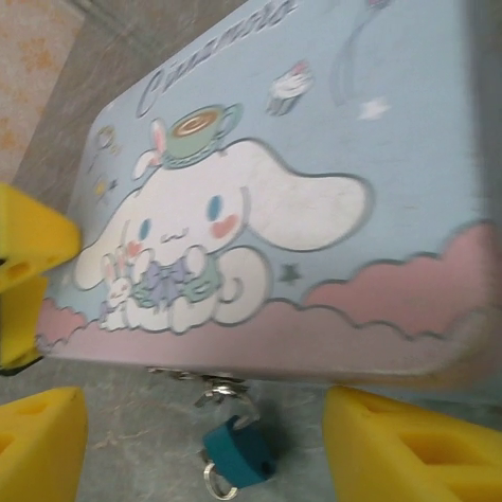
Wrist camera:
### Left of the end effector or right of it, where's the tiny teal-blue padlock?
right

### How far must you still advance to be level with the tiny teal-blue padlock?
3.4 centimetres

### Looking through the wrist camera, do I go up or down to face the tiny teal-blue padlock head-on?
down

